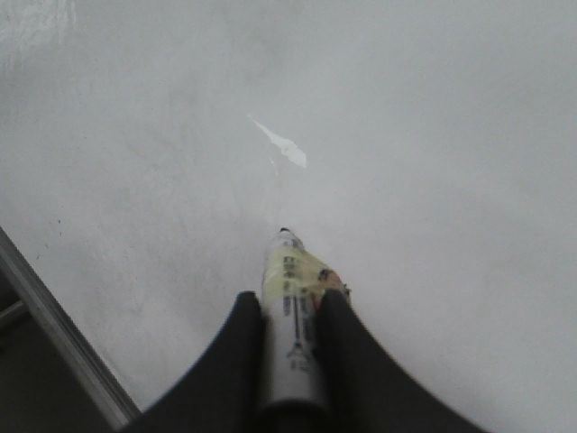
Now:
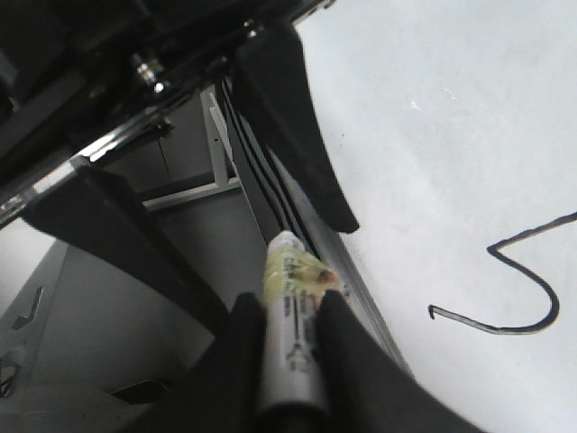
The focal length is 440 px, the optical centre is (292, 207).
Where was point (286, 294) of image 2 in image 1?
moved
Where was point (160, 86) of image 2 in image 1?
out of view
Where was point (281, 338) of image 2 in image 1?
moved
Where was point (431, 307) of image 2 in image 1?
hidden
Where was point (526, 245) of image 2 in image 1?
hidden
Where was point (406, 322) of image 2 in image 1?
hidden
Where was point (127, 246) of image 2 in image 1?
moved
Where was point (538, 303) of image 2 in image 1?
hidden
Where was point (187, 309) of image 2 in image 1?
moved
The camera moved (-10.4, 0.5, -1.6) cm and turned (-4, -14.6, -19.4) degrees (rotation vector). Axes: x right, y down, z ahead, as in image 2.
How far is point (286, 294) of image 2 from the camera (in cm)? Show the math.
Same point in image 1: it moved, so can't triangulate
Depth by eye ≈ 11.8 cm
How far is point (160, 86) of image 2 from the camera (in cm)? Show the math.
Same point in image 1: out of view, so can't triangulate
Depth by eye ≈ 14.4 cm
